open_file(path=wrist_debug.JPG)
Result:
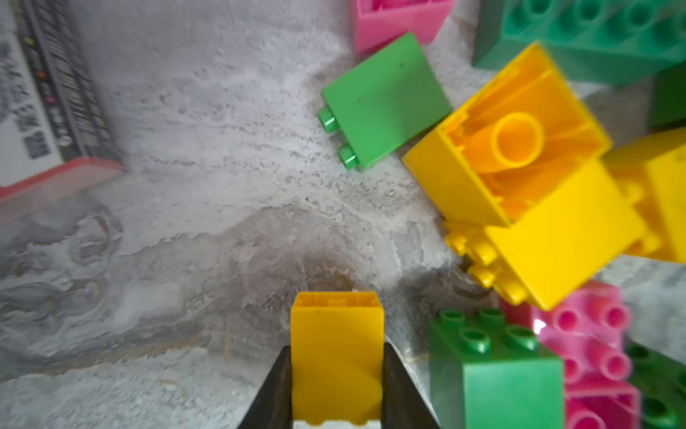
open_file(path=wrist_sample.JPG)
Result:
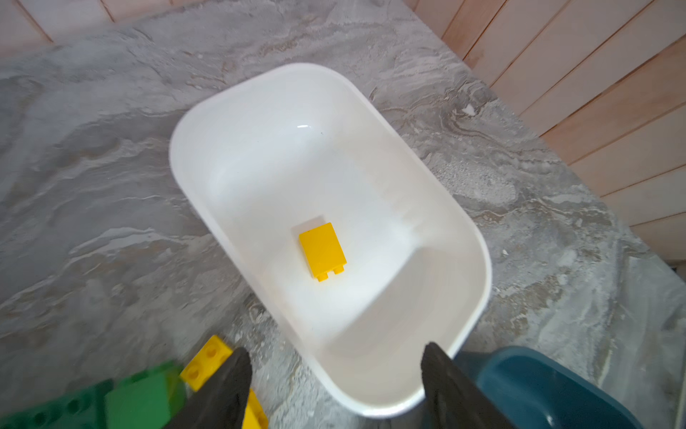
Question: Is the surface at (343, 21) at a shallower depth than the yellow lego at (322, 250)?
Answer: no

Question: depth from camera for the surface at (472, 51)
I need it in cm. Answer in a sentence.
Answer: It's 42.3 cm away.

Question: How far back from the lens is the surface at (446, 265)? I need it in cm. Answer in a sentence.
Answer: I'd estimate 22.4 cm.

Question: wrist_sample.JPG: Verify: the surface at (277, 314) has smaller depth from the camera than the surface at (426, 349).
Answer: no

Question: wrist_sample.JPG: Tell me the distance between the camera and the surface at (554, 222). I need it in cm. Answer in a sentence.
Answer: Its depth is about 31.4 cm.

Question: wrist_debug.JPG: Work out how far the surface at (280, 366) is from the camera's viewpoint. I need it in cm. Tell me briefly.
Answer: 8.0 cm from the camera.

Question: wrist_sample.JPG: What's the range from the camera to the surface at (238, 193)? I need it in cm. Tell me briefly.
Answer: Roughly 22.5 cm.

